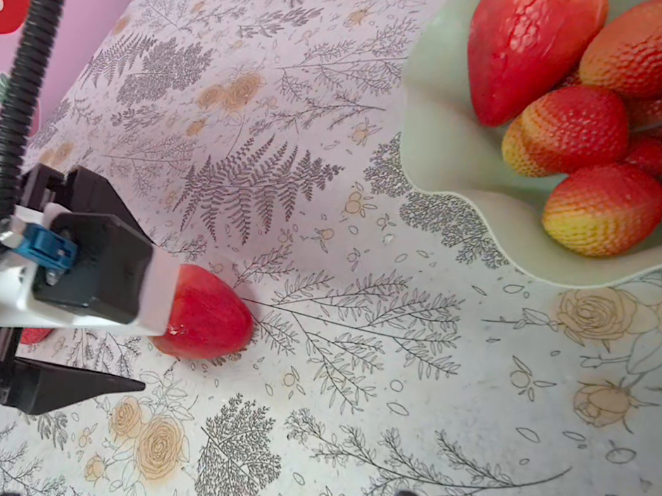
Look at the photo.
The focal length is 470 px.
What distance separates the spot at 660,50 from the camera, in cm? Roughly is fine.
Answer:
23 cm.
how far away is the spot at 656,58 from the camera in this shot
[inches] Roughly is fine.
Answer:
9 in.
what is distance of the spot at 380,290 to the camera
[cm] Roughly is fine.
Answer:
30 cm.
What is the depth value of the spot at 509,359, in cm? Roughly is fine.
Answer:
26 cm.
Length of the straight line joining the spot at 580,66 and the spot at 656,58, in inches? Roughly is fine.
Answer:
1 in.
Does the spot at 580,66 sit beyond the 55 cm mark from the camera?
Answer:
No.
